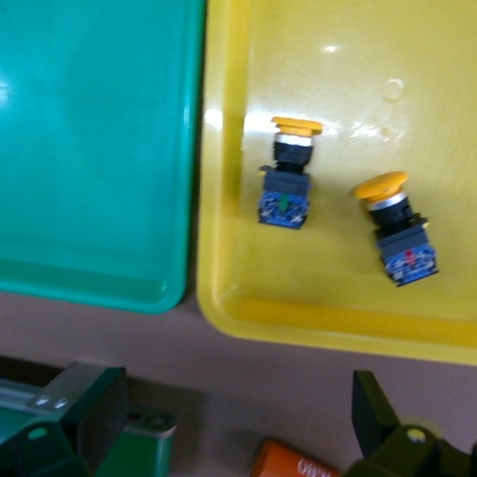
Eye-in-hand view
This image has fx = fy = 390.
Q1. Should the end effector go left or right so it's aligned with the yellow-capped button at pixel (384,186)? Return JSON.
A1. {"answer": "right"}

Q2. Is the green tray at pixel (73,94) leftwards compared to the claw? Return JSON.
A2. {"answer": true}

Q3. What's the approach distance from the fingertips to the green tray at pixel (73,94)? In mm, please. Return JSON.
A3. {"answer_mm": 163}

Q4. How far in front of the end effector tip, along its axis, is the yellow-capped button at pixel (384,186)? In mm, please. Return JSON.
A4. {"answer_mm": 113}

